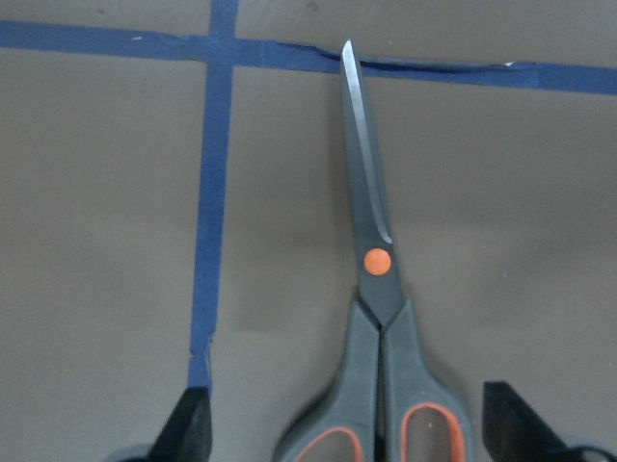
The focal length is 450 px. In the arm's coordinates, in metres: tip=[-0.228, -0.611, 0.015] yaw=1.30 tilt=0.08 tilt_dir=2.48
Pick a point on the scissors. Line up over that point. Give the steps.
Scissors: pixel (373, 261)
Going straight down, the gripper lands at: (341, 383)
Error right in the picture ~ 0.013 m
Error up in the picture ~ 0.046 m
Picture right, in the arm's axes = (cos(yaw), sin(yaw)) = (cos(1.30), sin(1.30)) = (0.267, 0.964)
Picture up, in the arm's axes = (-sin(yaw), cos(yaw)) = (-0.964, 0.267)
Move = error right * picture right + error up * picture up = 0.013 * (0.267, 0.964) + 0.046 * (-0.964, 0.267) = (-0.041, 0.025) m
New position = tip + move = (-0.228, -0.611) + (-0.041, 0.025) = (-0.269, -0.586) m
Length of the move = sqrt((-0.041)**2 + 0.025**2) = 0.048 m
Lined up already (within 0.02 m)? 0.048 >= 0.02, so no
